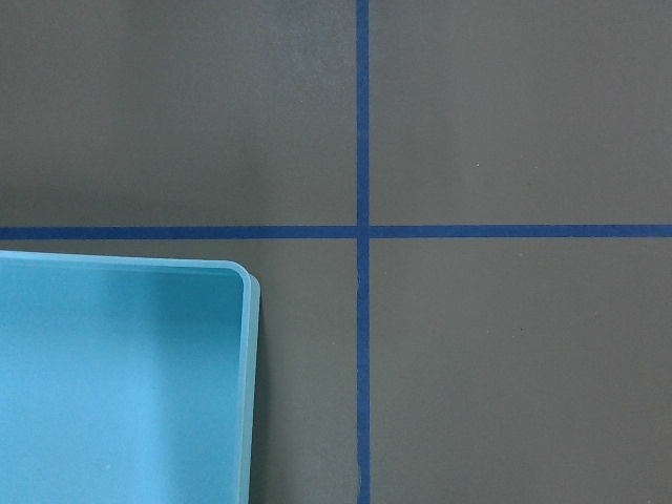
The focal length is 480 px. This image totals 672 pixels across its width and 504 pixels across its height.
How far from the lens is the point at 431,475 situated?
38.6cm

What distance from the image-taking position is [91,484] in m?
0.38

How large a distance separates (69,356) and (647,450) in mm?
468

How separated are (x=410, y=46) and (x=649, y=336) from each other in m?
0.30

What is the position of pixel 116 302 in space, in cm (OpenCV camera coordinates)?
(-17.5, 4.2, 38.6)

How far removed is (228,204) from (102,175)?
0.343 feet

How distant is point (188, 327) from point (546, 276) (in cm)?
29.0

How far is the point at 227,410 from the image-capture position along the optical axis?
38.2cm

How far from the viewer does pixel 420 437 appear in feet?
1.27

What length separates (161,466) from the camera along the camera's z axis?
0.38 meters

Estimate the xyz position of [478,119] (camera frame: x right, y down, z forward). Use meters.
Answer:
(0.116, -0.107, 0.395)

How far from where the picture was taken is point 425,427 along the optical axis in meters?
0.39

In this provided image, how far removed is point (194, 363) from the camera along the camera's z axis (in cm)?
38.4

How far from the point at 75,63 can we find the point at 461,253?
350 millimetres

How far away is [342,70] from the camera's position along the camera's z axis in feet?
1.30

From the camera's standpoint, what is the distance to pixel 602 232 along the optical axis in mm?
393

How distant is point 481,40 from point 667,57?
15.5cm

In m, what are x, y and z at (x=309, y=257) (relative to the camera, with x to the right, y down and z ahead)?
(-0.022, 0.006, 0.390)
